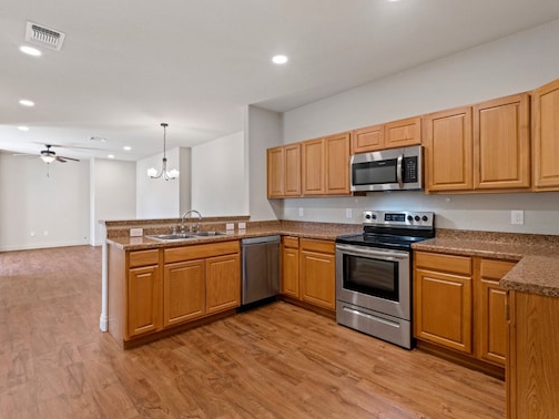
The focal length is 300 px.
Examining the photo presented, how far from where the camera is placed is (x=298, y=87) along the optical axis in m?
3.64

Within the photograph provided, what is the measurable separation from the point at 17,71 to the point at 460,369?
503cm

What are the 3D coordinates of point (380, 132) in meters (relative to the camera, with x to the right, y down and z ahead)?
(1.06, -0.81, 3.14)

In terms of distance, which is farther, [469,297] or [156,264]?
[156,264]

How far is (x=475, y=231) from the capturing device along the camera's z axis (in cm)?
278

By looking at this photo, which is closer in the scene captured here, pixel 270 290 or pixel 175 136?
pixel 270 290

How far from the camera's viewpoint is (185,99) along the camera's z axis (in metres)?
4.04

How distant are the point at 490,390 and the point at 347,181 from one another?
7.11ft

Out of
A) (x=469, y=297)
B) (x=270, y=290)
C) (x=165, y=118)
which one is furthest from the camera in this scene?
(x=165, y=118)

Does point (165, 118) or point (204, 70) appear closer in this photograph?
point (204, 70)

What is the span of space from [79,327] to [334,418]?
2.68 metres

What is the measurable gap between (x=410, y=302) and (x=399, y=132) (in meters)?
1.61

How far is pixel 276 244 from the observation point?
12.3 feet

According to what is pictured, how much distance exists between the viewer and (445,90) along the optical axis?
2.99 metres

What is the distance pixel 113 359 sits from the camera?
2.39m

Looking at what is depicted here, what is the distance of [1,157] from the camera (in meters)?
7.31

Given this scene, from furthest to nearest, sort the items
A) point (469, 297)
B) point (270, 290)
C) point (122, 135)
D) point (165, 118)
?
point (122, 135), point (165, 118), point (270, 290), point (469, 297)

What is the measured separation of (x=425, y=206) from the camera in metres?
3.10

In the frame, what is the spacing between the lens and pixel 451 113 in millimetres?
2658

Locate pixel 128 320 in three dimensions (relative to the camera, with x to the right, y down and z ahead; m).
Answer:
(-1.31, 0.96, 2.52)

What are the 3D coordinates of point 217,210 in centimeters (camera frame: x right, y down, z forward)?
(-140, 1, 663)

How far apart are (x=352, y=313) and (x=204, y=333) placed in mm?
1480

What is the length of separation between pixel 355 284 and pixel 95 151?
7.54 metres
